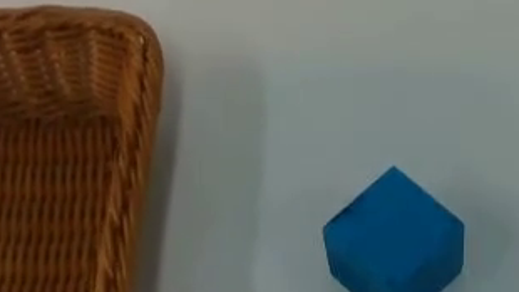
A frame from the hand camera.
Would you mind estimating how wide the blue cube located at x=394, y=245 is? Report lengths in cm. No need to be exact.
7 cm.
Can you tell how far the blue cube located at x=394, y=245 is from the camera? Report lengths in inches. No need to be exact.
19 in.
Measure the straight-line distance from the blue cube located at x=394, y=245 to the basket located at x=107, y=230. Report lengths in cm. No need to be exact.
13 cm.
